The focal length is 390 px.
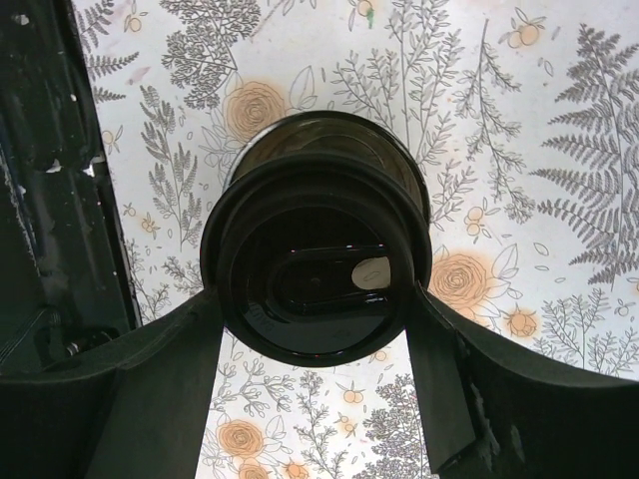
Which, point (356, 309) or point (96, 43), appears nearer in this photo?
point (356, 309)

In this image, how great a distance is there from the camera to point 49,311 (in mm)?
309

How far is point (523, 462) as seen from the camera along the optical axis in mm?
67

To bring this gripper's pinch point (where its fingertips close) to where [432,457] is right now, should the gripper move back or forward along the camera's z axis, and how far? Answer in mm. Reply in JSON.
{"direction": "back", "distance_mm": 33}

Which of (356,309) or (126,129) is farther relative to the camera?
(126,129)

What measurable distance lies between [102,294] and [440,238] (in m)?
0.256

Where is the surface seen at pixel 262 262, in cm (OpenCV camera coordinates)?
(-2.0, 0.7, 13.8)

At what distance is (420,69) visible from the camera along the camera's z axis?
230 millimetres

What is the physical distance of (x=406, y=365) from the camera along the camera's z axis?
291mm

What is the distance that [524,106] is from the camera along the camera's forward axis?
23.0 centimetres

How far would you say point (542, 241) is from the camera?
25.3cm

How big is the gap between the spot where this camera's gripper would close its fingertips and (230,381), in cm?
19.9

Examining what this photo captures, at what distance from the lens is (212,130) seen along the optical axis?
25.3 centimetres

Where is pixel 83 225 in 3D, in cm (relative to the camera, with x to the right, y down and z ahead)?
(-17.4, -1.4, 28.6)

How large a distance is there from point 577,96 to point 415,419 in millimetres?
248

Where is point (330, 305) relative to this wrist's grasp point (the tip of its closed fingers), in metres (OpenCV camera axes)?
(0.005, 0.003, -0.007)

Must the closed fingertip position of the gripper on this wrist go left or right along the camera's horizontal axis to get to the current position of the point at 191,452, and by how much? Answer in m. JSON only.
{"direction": "left", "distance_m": 0.035}

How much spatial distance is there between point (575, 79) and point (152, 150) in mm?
264

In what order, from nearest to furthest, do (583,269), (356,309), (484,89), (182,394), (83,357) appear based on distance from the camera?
1. (83,357)
2. (182,394)
3. (356,309)
4. (484,89)
5. (583,269)

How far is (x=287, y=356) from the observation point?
5.80 inches

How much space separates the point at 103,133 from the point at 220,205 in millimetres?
175

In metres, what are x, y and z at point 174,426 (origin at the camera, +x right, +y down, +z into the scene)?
(-0.036, 0.046, 0.097)

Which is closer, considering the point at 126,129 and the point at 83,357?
the point at 83,357

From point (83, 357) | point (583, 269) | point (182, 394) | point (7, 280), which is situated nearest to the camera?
point (83, 357)

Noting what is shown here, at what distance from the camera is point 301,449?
326 millimetres

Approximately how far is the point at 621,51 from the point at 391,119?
0.426ft

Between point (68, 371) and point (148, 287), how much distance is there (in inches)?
9.50
